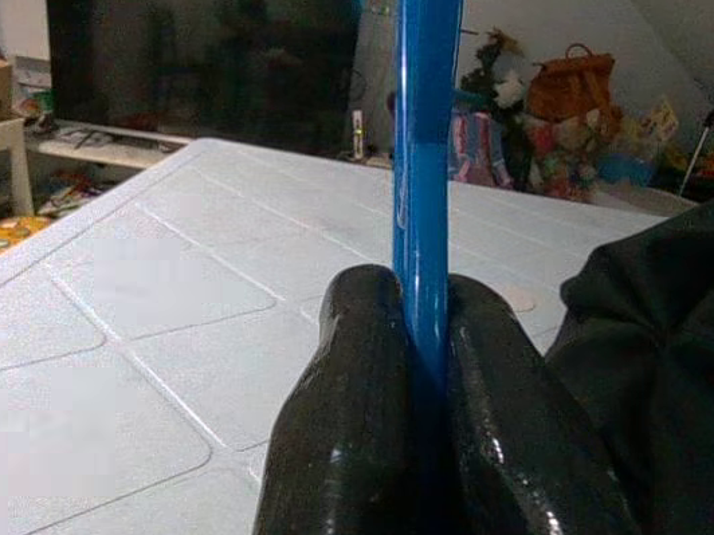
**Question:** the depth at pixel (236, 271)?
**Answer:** Its depth is about 43.9 centimetres.

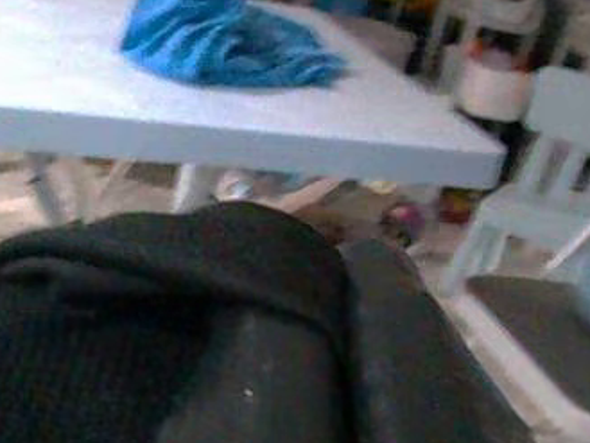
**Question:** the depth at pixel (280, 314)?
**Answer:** Its depth is about 7.0 centimetres.

